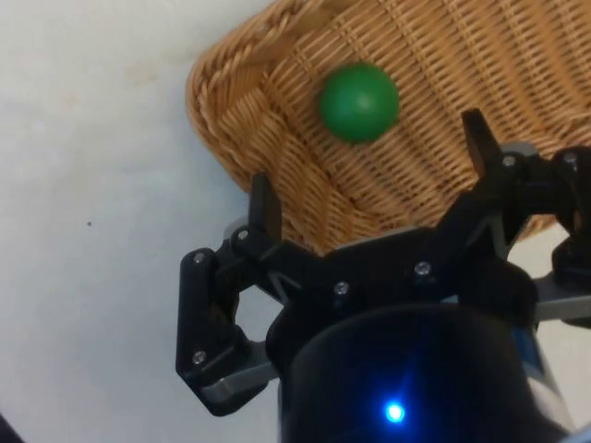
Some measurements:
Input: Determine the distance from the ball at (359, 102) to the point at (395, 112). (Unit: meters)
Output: 0.026 meters
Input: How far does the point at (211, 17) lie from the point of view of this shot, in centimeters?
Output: 32.3 centimeters
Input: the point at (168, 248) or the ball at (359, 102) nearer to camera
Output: the ball at (359, 102)
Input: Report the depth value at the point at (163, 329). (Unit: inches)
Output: 17.7 inches
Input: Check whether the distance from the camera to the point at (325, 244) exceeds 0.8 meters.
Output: no
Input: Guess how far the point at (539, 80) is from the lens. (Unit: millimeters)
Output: 325 millimeters
